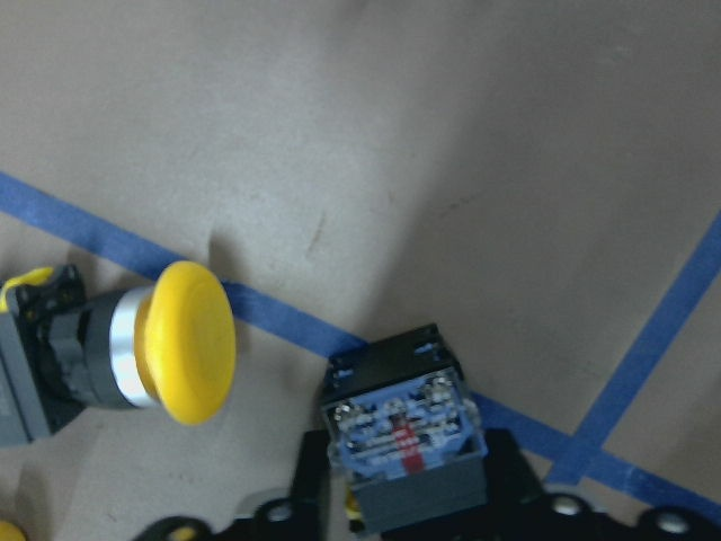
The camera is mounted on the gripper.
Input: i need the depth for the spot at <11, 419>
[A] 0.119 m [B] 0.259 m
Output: A
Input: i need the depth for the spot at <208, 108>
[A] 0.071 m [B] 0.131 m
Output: B
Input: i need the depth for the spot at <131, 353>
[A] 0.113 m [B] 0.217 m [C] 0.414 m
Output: A
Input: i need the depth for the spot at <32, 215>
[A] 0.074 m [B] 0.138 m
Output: B
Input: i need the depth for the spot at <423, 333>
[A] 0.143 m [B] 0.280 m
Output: A
